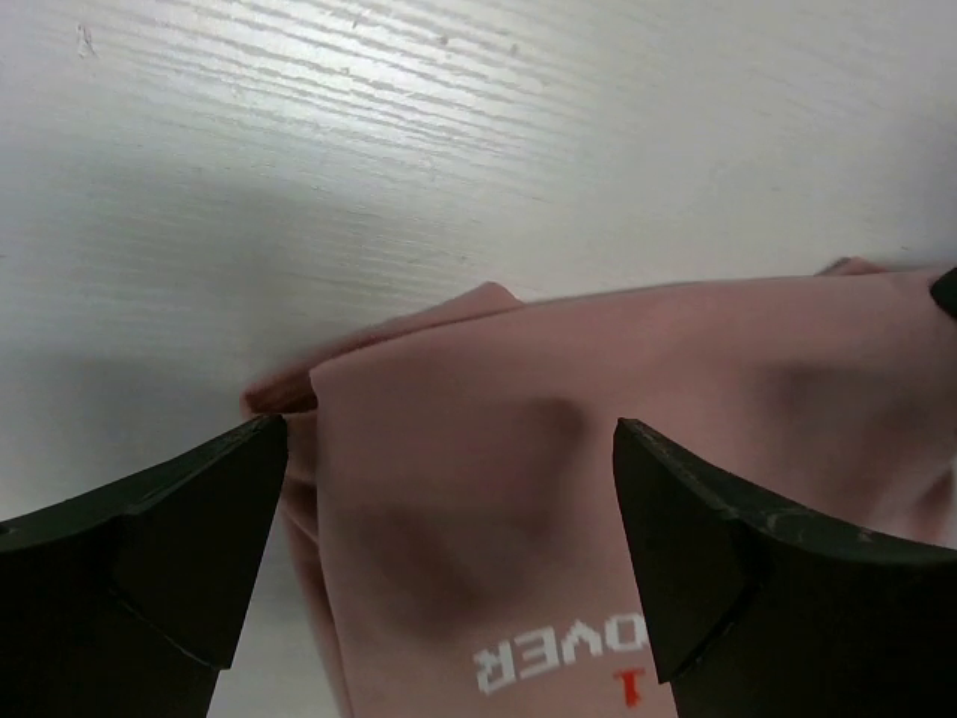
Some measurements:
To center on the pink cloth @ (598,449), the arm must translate right.
